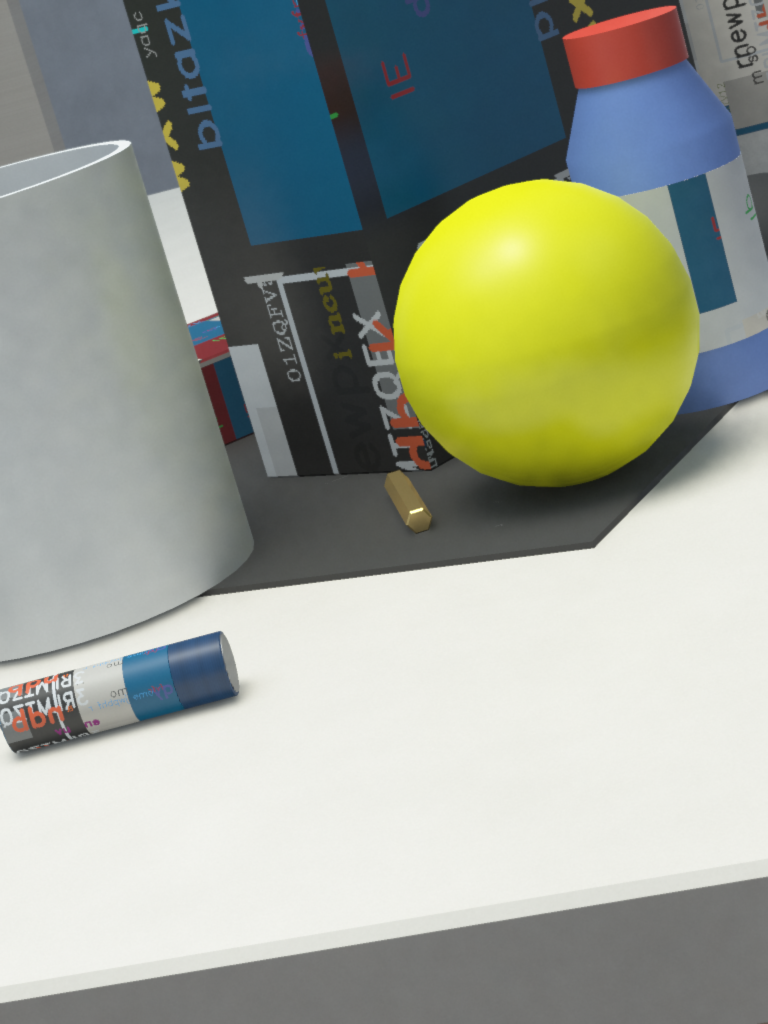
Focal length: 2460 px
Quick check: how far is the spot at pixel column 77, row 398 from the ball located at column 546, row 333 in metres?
0.112 meters
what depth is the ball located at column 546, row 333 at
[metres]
0.562 meters
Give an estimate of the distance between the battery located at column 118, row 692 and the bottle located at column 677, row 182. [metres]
0.205 meters
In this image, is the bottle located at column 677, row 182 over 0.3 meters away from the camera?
yes
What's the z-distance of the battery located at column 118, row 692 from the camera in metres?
0.519 meters
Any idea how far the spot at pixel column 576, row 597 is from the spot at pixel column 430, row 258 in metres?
0.101 meters
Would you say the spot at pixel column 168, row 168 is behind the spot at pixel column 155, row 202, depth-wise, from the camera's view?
yes
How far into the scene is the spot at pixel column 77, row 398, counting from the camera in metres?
0.581 meters
